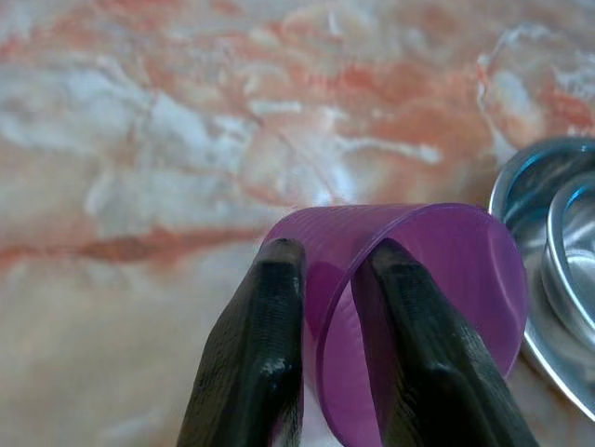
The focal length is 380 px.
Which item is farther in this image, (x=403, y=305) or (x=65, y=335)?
(x=65, y=335)

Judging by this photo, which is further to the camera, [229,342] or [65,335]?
[65,335]

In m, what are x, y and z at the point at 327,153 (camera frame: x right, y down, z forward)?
(0.018, -0.046, 0.249)

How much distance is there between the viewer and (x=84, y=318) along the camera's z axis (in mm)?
179

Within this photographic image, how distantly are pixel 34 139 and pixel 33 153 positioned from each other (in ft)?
0.036

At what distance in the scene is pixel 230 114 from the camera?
0.255 m

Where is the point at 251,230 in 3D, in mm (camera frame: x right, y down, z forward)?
(-28, 4, 213)

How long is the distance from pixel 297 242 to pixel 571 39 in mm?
417

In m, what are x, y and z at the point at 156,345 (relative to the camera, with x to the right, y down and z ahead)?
(-0.068, 0.058, 0.176)

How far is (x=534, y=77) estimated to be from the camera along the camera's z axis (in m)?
0.322

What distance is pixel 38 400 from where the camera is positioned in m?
0.160

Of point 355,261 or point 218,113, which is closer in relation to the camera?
point 355,261

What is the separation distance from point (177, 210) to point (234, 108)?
8.9cm

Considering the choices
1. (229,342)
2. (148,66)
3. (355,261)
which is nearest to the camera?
(229,342)

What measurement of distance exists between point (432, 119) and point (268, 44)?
0.466 ft

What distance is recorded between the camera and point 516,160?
206 millimetres

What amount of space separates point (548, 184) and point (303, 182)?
138 millimetres

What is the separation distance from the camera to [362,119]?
26.9 centimetres

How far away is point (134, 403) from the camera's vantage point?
0.536ft

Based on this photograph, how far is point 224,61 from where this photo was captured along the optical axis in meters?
0.281

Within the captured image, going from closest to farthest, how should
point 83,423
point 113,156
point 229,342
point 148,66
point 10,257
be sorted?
point 229,342 → point 83,423 → point 10,257 → point 113,156 → point 148,66

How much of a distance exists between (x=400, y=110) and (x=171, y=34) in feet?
0.611

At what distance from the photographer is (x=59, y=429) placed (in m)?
0.156
